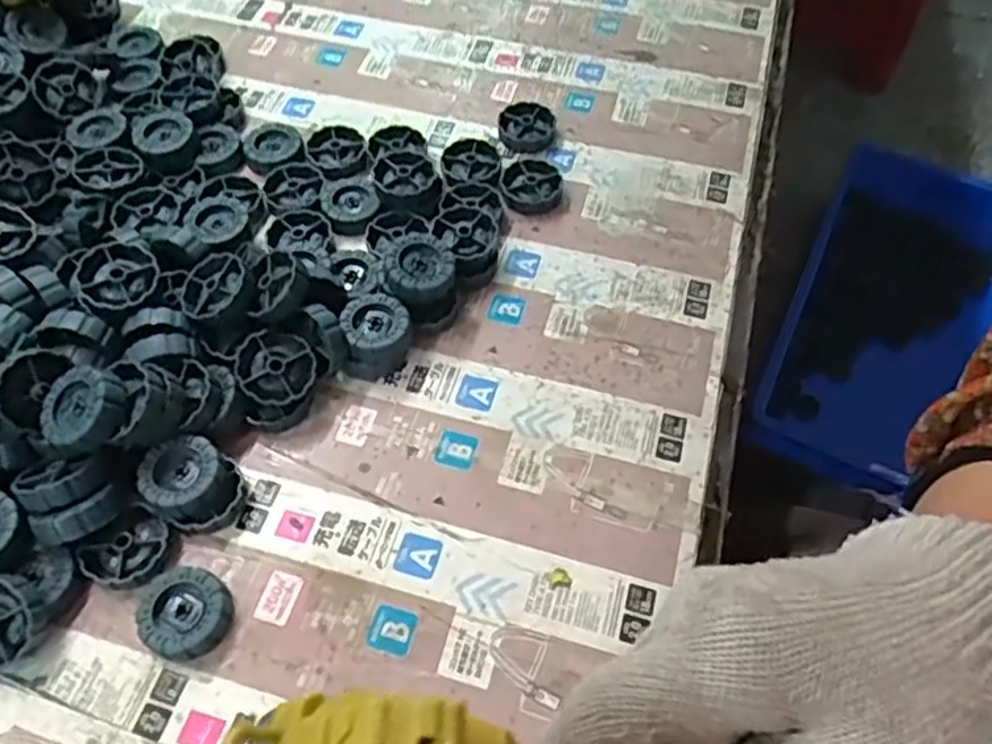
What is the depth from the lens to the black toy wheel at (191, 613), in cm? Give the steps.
Edge pixels: (135, 614), (235, 614)
Physical size across the line of sight ≈ 4.5 cm
Apparent size = 235 - 135 = 100 px
Focal length ≈ 770 px
Depth = focal length · physical size / apparent size = 770 · 4.5 / 100 = 34.6 cm
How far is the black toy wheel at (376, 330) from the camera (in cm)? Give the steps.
Edge pixels: (375, 292), (375, 378)
Physical size across the line of sight ≈ 4.7 cm
Apparent size = 378 - 292 = 86 px
Depth = focal length · physical size / apparent size = 770 · 4.7 / 86 = 42.1 cm
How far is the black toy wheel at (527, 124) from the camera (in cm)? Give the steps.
Edge pixels: (497, 127), (556, 127)
Physical size across the line of sight ≈ 3.9 cm
Apparent size = 556 - 497 = 59 px
Depth = focal length · physical size / apparent size = 770 · 3.9 / 59 = 50.9 cm
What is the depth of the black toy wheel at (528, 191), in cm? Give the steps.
Edge pixels: (499, 187), (563, 187)
Physical size across the line of sight ≈ 4.0 cm
Apparent size = 563 - 499 = 64 px
Depth = focal length · physical size / apparent size = 770 · 4.0 / 64 = 48.1 cm
